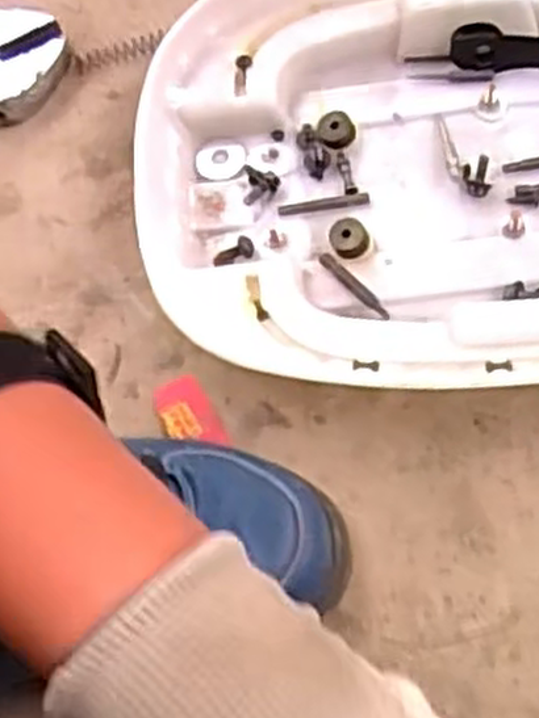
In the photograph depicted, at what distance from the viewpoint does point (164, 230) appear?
1.681 feet

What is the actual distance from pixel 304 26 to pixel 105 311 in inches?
7.72

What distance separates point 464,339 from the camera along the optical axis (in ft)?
1.556

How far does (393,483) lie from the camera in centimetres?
48.9

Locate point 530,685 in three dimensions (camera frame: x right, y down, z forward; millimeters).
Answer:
(118, 146, 451)

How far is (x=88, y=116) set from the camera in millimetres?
591

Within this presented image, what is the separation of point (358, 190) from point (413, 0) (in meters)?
0.120

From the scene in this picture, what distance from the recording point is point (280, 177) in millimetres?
543

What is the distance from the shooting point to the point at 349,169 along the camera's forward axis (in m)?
0.544

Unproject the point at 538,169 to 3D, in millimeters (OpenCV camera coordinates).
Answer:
(147, -103, 527)

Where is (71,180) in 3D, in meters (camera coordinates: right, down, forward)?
(-0.111, -0.103, 0.575)

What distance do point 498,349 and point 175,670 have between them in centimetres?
29.7

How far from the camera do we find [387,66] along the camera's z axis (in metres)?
0.563

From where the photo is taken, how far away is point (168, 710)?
8.20 inches

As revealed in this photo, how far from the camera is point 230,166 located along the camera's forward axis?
1.810ft

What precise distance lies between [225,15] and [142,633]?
0.425m

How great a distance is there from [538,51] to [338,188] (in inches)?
5.49
